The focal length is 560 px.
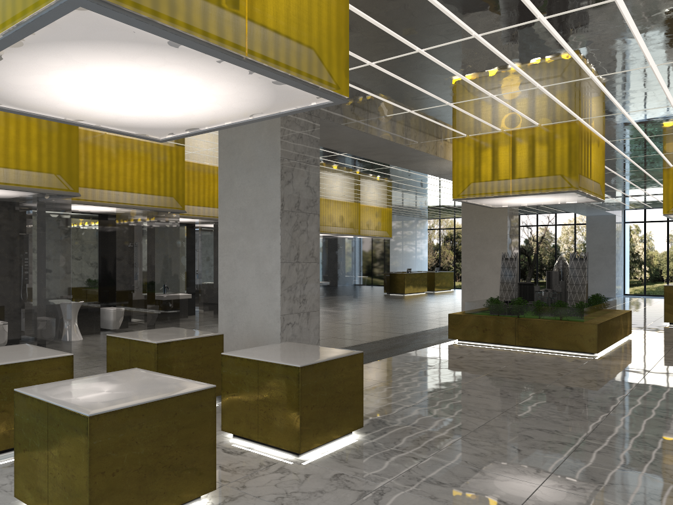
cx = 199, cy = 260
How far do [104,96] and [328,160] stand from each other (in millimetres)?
14948

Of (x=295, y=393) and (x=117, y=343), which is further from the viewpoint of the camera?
(x=117, y=343)

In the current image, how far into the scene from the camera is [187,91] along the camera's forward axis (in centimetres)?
575

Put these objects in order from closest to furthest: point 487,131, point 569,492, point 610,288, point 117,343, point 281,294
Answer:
1. point 569,492
2. point 117,343
3. point 281,294
4. point 487,131
5. point 610,288

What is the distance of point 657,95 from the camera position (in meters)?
11.8

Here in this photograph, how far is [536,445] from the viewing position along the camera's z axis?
7.34m

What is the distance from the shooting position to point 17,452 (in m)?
5.43

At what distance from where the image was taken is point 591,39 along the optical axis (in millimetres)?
8812

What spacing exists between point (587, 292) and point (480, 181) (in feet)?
15.5

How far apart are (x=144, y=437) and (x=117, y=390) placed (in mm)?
597

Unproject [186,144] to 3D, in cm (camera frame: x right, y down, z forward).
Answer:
(-39, -353, 1698)

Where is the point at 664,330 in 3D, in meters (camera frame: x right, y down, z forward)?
(16.09, 2.40, 19.43)

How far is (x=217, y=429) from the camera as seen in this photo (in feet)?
26.3

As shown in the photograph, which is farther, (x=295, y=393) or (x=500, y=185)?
(x=500, y=185)

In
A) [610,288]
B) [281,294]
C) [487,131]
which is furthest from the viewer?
[610,288]

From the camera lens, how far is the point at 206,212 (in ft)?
67.0

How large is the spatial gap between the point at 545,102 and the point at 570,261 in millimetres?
6391

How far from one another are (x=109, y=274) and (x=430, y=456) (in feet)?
44.9

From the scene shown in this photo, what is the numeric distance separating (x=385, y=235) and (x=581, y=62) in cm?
2829

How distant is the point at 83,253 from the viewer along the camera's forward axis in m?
17.5

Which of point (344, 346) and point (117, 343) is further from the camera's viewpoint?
point (344, 346)

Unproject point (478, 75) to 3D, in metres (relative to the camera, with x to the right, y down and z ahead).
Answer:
(5.26, -3.49, 10.59)

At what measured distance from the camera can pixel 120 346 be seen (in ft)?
30.1
